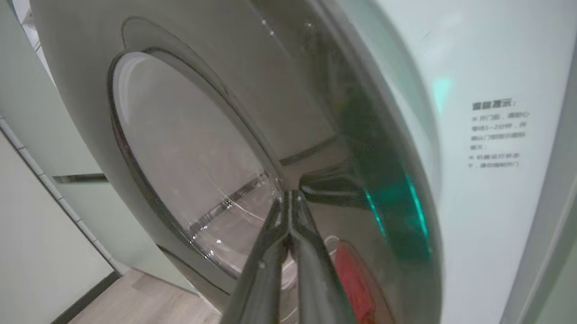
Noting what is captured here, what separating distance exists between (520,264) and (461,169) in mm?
110

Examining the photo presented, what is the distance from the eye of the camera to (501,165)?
14.7 cm

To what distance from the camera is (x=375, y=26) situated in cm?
14.1

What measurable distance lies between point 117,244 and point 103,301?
0.313 m

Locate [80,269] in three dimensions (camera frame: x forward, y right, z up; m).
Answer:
(0.855, -0.852, -0.362)

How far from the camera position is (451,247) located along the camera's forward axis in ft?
0.641

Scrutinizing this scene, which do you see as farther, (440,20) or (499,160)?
(499,160)

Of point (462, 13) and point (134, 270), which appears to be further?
point (134, 270)

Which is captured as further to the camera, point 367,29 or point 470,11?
point 367,29

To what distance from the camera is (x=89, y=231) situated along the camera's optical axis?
870 millimetres

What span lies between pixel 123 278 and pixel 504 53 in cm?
131.8

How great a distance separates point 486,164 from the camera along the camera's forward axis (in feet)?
0.494

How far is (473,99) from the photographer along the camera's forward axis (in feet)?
0.445

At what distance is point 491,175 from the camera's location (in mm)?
153

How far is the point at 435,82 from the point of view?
13.9 centimetres

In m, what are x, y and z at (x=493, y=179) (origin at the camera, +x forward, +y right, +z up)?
(0.153, 0.146, 0.001)

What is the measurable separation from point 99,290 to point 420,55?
1312mm

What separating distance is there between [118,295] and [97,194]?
54.2 centimetres

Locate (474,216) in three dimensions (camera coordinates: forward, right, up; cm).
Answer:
(17.3, 14.9, -2.9)

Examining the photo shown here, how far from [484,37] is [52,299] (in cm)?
132.1

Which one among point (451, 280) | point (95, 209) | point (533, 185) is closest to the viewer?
point (533, 185)

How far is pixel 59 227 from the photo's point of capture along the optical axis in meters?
0.796

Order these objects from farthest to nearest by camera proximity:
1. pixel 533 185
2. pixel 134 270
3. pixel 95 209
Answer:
pixel 134 270, pixel 95 209, pixel 533 185
